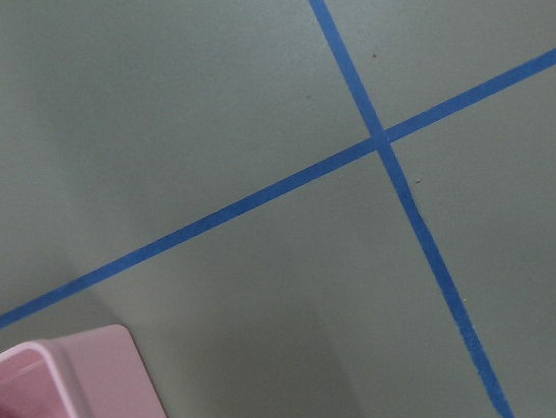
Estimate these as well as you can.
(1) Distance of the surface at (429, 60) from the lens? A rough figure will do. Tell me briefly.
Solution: The surface at (429, 60) lies at roughly 33cm from the camera.
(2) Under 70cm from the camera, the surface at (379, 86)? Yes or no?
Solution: yes
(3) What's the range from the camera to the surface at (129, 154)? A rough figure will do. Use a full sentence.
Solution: The distance between the lens and the surface at (129, 154) is 37cm.
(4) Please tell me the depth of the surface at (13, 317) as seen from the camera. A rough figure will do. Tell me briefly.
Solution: The scene depth at the surface at (13, 317) is 38cm.
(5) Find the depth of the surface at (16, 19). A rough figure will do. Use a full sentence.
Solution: From the look of it, the surface at (16, 19) is 39cm from the camera.
